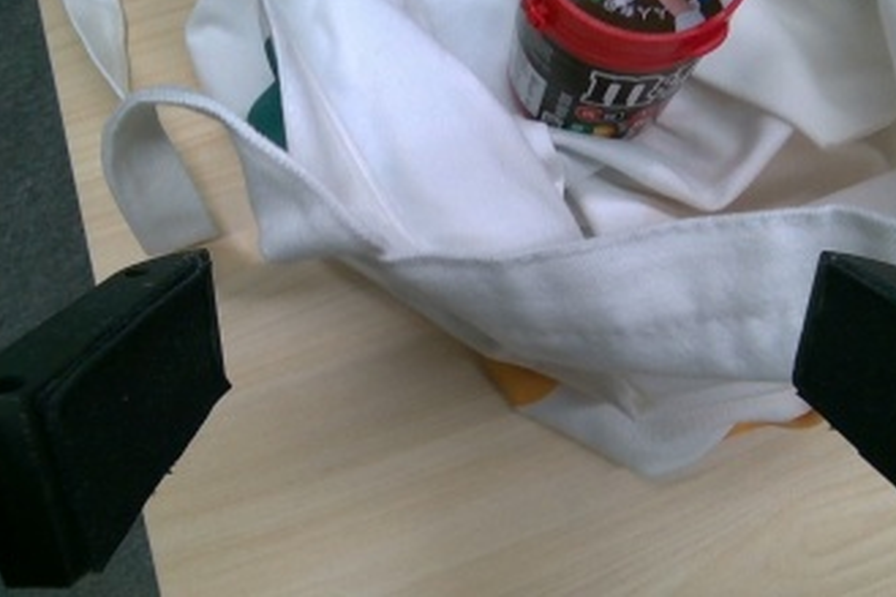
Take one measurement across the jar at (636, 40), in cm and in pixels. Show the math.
True size ~ 6.1 cm
Edge pixels: (516, 40), (723, 40)
Apparent size = 723 - 516 = 207 px
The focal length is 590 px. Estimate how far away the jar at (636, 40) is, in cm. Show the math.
Depth = focal length * true size / apparent size = 590 * 6.1 / 207 = 17.4 cm
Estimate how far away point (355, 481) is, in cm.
20.7
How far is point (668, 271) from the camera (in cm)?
12.7
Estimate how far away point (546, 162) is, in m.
0.181
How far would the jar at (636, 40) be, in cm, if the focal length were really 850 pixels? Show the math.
Depth = focal length * true size / apparent size = 850 * 6.1 / 207 = 25.0 cm
